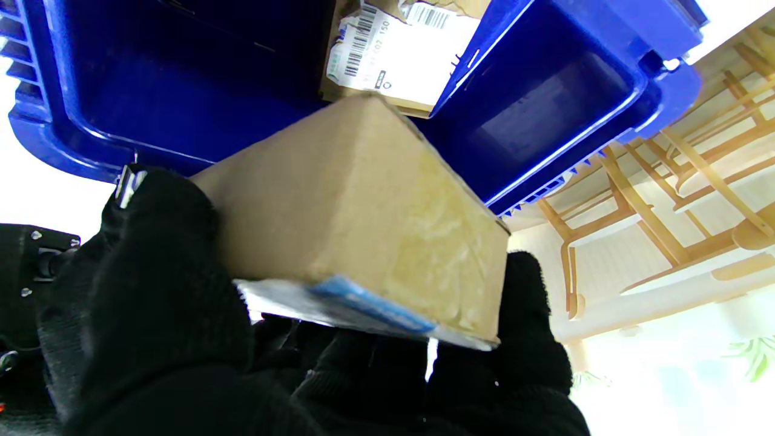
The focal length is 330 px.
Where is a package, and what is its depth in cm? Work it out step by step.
Location: (399, 40)
Endpoints: (330, 36), (457, 59)
Apparent size = √((457 − 330)² + (59 − 36)²) = 129 px
True size ≈ 9.9 cm
Distance = focal length × true size / apparent size = 330 × 9.9 / 129 = 25.3 cm
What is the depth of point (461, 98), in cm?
31.6
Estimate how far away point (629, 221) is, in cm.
56.9
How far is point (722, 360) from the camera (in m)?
0.401
